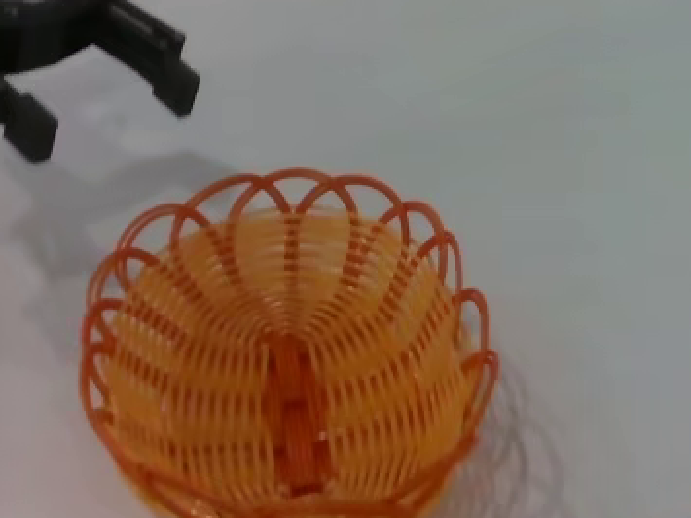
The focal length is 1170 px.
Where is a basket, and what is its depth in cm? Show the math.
Location: (287, 376)
Edge pixels: (80, 368), (497, 368)
Span in the image = 497 - 80 = 417 px
True span ~ 13.2 cm
Distance = focal length * true span / span in the image = 1170 * 13.2 / 417 = 37.0 cm
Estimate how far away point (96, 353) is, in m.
0.383
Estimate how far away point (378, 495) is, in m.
0.340
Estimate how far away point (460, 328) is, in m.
0.388
